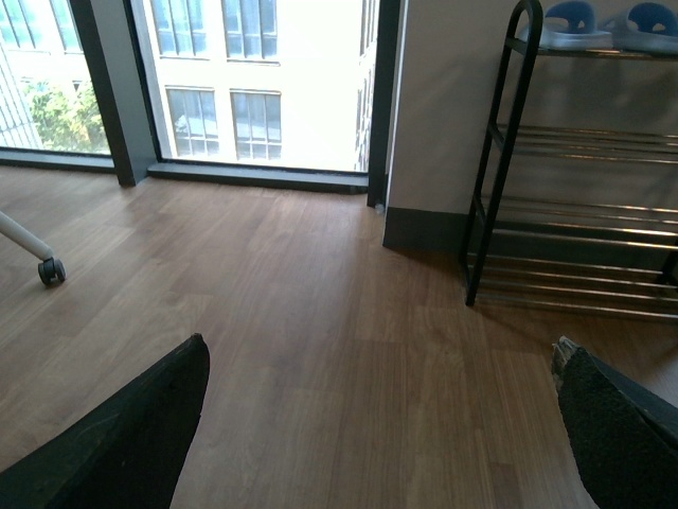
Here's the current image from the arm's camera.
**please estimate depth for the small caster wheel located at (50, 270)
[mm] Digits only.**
933

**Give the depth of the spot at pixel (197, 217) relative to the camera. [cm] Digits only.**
120.8

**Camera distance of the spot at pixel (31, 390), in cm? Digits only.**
69.5

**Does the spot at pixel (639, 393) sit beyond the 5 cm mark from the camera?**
Yes

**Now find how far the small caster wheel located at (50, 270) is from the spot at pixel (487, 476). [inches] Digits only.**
37.8

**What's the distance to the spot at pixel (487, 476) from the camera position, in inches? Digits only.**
22.9

